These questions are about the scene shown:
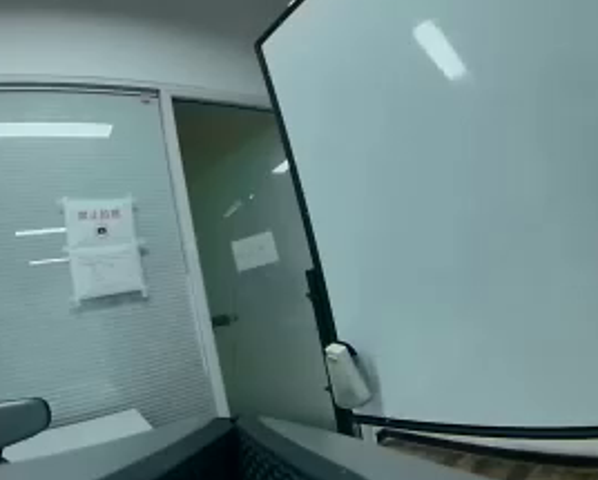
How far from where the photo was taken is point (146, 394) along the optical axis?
1319mm

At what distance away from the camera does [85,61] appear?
1.537 metres

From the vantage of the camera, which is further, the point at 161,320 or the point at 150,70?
the point at 150,70

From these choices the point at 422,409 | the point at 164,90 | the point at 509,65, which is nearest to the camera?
the point at 509,65

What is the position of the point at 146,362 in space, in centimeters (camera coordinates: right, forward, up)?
(-68.2, 135.9, -55.9)

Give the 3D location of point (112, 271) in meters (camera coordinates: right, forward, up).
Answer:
(-0.840, 1.371, -0.137)

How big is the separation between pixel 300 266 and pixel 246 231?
0.425 meters

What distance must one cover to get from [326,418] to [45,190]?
6.669 feet

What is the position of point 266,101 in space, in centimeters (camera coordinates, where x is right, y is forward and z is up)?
(-20.4, 224.5, 95.7)

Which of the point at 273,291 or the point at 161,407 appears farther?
the point at 273,291

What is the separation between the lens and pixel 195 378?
148.4 centimetres

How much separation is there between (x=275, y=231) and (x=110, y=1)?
1879 millimetres

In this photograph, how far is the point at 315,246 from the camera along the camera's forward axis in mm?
702

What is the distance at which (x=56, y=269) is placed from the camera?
1.217 meters

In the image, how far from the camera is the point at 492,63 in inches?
17.32

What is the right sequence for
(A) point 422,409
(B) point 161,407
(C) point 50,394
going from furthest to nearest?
(B) point 161,407 → (C) point 50,394 → (A) point 422,409

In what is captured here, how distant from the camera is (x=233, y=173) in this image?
6.631ft

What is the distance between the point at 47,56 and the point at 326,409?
8.682ft

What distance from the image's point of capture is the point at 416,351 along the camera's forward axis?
55.2cm

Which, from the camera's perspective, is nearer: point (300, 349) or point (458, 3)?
point (458, 3)

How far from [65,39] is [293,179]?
1.815m

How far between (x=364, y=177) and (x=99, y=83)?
166.0 cm

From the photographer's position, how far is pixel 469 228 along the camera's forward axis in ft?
1.597
